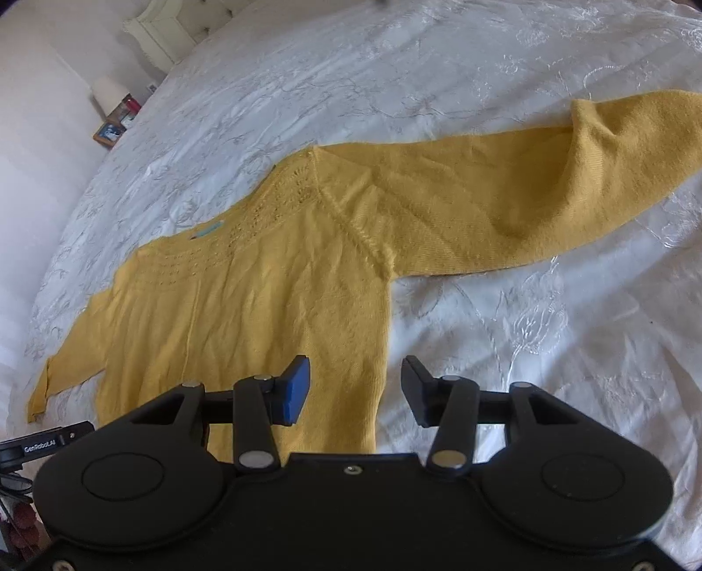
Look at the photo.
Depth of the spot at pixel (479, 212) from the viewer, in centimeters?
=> The camera is 22.0 centimeters from the spot at pixel (479, 212).
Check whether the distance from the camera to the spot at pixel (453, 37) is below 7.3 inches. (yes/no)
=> no
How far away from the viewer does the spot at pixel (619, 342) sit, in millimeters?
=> The spot at pixel (619, 342) sits about 142 millimeters away.
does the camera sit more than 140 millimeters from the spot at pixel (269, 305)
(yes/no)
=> yes
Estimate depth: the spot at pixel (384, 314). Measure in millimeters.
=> 212 millimeters.
